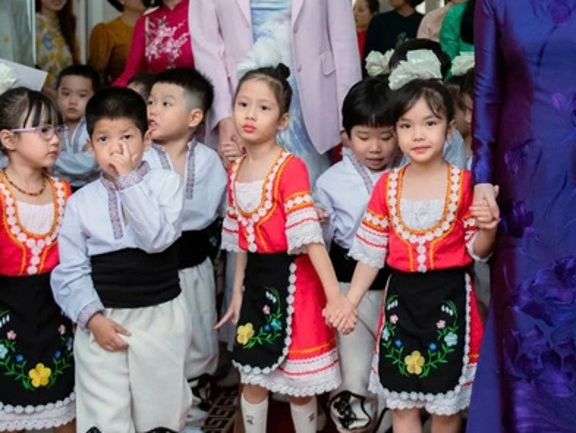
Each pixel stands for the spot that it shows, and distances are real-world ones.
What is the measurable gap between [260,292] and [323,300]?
17 cm

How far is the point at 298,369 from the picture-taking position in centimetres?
322

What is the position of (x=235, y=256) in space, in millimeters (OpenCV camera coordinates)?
(-140, 105, 3339)

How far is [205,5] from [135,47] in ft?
3.06

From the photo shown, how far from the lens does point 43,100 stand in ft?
10.1

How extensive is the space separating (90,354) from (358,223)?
2.59 ft

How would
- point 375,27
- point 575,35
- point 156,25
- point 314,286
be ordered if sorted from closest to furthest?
point 575,35, point 314,286, point 156,25, point 375,27

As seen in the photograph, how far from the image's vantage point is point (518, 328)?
2.87m

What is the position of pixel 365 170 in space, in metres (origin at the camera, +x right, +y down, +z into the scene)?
(0.22, -0.13, 3.33)

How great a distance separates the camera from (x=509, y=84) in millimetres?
2832

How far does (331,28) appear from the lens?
11.8 ft

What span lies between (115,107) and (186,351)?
2.11 ft

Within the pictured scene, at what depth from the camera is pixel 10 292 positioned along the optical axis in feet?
10.2

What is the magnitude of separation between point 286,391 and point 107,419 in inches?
18.9

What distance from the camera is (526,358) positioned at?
2.87 metres

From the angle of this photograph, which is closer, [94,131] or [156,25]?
[94,131]

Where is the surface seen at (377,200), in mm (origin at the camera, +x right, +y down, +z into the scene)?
(233, -42, 3097)

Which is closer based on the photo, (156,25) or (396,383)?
(396,383)

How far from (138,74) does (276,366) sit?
118cm

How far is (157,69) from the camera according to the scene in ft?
14.3

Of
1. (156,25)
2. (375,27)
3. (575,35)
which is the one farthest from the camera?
(375,27)

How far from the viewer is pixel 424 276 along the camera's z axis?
3059 millimetres
